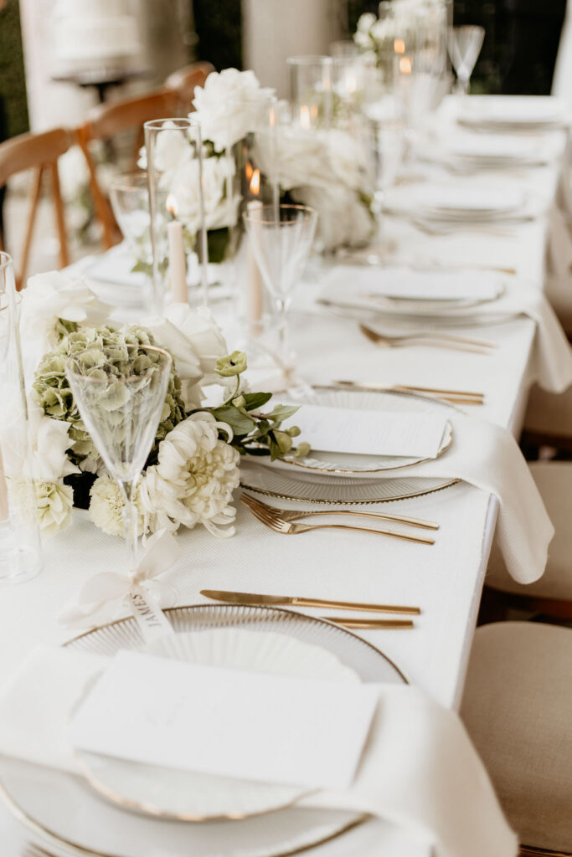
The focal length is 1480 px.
estimated width of the place card seen at column 224, row 722 (centimetres) ... 8
lens-to-place card seen at column 224, row 722 distance (centimetres) ... 120
the gold fork seen at column 312, row 512 distance to camera (centimetres) ... 157
object length the champagne flute seen at column 121, row 413 (centimetres) ... 21
the gold knife seen at column 304, row 602 measured length (centimetres) ... 21
the gold fork seen at column 312, row 512 span (centimetres) ... 21
the gold knife seen at column 304, row 602 range from camera (centimetres) ... 141
